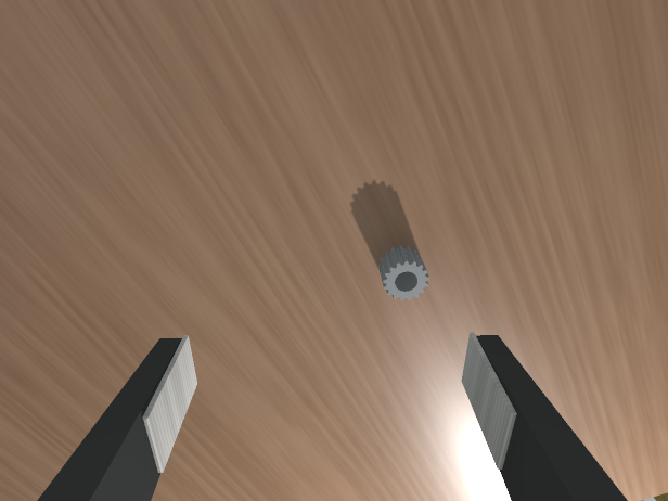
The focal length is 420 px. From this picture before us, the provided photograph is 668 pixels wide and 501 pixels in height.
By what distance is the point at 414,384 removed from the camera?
29.7cm

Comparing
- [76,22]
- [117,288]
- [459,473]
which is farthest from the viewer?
[459,473]

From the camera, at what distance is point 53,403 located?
11.71 inches

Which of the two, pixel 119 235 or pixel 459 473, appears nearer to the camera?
pixel 119 235

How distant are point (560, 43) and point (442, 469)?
1.021 ft

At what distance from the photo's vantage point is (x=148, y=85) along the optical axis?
0.205 metres

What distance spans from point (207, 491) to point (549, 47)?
0.394 metres

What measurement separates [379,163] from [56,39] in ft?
0.543

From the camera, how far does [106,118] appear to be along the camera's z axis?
0.211 metres

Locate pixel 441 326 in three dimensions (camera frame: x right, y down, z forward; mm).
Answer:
(71, 51, 275)

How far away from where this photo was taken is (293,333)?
0.275m

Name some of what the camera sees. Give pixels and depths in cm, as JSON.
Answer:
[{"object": "gear", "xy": [406, 280], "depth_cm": 24.9}]

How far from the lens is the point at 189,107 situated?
210mm

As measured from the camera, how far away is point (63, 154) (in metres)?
0.218

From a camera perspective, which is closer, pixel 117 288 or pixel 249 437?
pixel 117 288

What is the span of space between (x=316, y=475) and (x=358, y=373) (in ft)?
0.375

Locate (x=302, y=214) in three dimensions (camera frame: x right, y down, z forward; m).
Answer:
(-0.018, -0.021, 0.237)

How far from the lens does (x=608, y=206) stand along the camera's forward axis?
24.0 cm
